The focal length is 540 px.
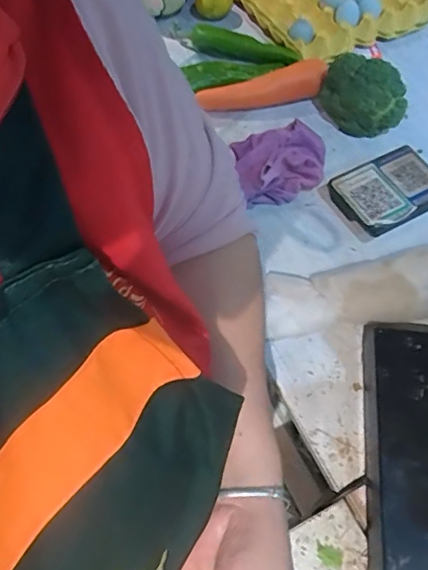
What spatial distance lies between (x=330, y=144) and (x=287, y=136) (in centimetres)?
8.9

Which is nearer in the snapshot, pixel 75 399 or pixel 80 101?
pixel 80 101

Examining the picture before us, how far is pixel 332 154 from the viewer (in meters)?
0.81

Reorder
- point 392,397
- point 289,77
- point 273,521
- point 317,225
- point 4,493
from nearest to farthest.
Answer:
1. point 4,493
2. point 273,521
3. point 392,397
4. point 317,225
5. point 289,77

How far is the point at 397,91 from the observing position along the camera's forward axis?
2.456 feet

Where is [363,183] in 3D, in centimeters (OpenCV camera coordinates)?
(19.9, -13.6, 70.9)

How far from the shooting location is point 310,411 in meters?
0.60

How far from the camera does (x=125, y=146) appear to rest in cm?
18.5

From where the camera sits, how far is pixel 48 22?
0.573ft

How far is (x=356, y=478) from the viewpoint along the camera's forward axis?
1.851 ft

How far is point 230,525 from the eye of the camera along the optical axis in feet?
1.06

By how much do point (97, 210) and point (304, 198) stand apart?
58.2 cm

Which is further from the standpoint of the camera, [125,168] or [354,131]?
[354,131]

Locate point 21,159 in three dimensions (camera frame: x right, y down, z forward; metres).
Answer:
(-0.065, -0.042, 0.181)

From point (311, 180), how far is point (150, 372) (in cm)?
55.9

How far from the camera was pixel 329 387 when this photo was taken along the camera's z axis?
613 mm

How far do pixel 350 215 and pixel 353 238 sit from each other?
0.112 ft

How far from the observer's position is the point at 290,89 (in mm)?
830

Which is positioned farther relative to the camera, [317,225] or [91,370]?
[317,225]

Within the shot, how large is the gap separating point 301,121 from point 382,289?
317 millimetres

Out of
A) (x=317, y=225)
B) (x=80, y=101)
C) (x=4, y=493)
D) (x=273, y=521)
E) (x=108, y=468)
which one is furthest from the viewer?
(x=317, y=225)

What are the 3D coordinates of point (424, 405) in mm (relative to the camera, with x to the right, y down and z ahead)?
(207, 118, 540)
